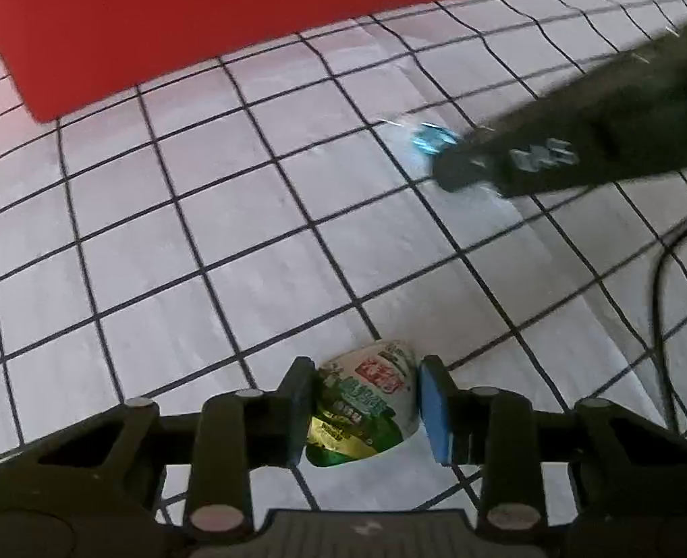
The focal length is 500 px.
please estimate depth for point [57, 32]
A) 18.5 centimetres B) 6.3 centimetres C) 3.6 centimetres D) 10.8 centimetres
A)
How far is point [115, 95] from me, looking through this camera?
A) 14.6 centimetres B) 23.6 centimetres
B)
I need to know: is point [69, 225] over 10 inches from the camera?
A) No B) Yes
A)
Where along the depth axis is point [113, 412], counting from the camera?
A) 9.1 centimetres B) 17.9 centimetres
A)
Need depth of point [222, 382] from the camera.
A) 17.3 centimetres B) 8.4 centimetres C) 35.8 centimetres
A)
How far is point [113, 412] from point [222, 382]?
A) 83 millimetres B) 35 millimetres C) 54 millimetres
A)
